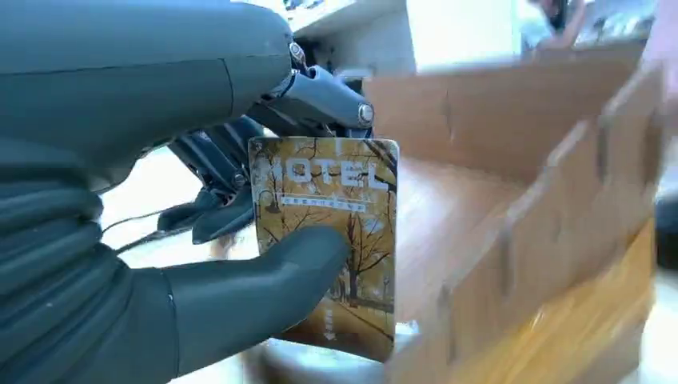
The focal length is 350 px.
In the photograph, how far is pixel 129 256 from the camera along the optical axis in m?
0.413

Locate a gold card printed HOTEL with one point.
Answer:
[336,208]

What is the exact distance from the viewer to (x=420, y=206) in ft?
0.730
